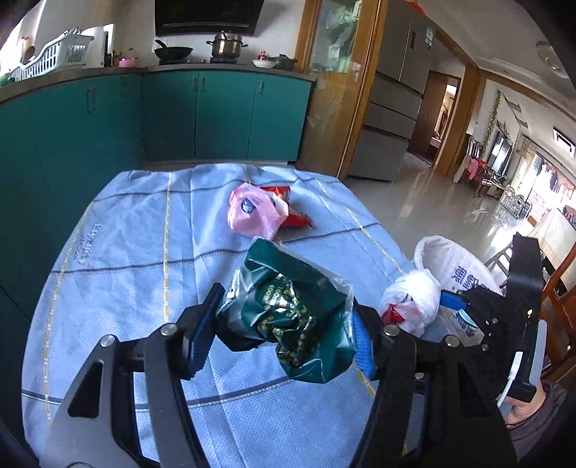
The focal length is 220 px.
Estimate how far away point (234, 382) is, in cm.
15.0
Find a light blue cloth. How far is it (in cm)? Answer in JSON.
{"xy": [104, 285], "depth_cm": 18.9}
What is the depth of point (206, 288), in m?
0.219
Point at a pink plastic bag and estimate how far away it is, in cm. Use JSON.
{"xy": [256, 213], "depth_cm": 26.9}
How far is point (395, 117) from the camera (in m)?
1.537
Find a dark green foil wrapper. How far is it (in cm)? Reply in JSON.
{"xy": [279, 299], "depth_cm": 9.3}
